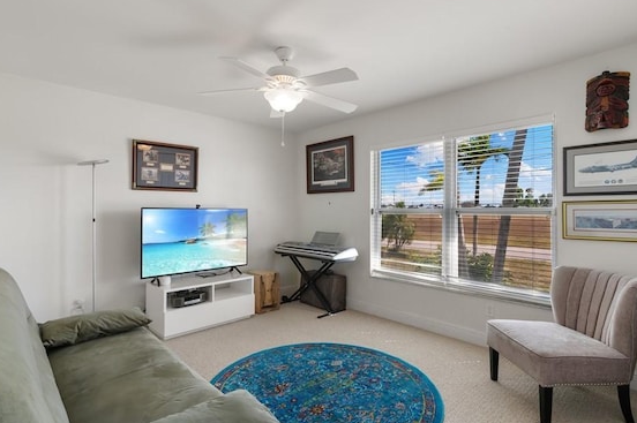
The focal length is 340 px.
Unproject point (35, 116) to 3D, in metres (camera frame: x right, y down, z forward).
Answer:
(-2.56, -0.86, 3.08)

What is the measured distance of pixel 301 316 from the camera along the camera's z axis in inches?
162

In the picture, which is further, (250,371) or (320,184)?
(320,184)

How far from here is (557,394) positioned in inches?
92.9

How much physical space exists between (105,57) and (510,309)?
13.0ft

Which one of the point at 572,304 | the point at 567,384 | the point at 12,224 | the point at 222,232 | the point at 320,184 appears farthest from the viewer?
the point at 320,184

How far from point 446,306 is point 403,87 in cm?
223

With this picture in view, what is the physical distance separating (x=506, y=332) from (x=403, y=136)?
7.53ft

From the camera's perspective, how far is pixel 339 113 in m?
4.22

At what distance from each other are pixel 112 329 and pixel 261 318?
205cm

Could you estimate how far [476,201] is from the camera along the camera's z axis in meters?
3.36

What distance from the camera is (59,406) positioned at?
119 centimetres

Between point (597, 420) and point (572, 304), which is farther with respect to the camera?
point (572, 304)

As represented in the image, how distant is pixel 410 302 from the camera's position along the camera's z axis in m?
3.79

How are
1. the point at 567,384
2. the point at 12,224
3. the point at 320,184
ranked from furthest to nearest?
the point at 320,184 > the point at 12,224 > the point at 567,384

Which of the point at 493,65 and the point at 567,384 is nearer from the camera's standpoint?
the point at 567,384

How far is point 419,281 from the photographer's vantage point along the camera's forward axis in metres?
3.74

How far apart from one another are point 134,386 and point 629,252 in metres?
3.26

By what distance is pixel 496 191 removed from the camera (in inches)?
127

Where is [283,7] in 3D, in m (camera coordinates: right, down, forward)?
(-0.20, -1.19, 2.00)

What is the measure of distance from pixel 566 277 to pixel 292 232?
345cm

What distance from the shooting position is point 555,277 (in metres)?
2.60

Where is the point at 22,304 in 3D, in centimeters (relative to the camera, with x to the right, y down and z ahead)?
(-153, 48, 175)
